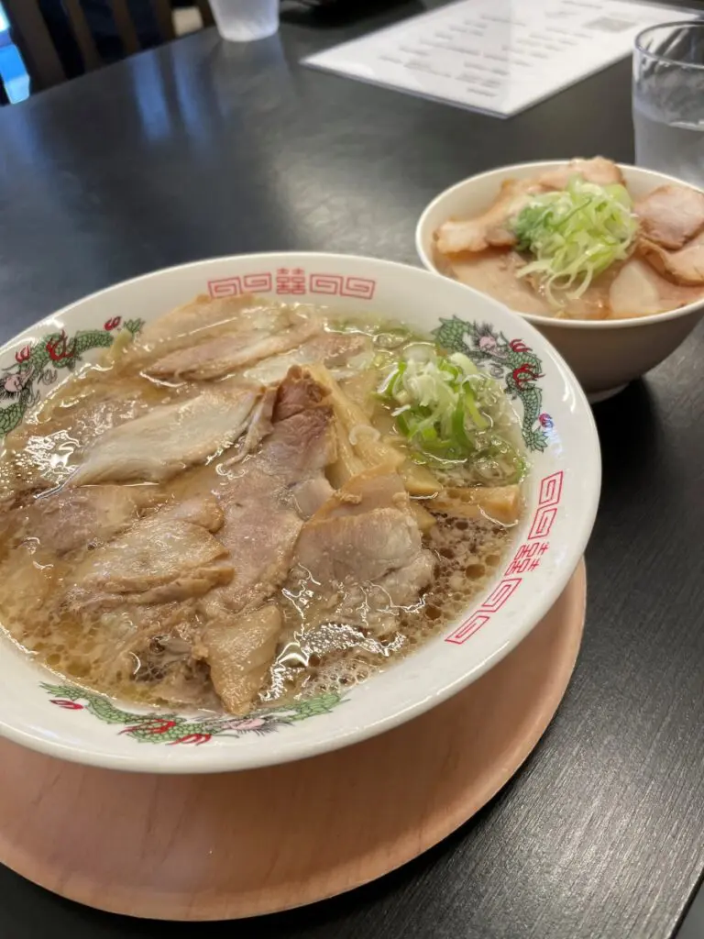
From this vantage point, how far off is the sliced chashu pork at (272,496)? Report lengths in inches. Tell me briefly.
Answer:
Approximately 13.5 inches.
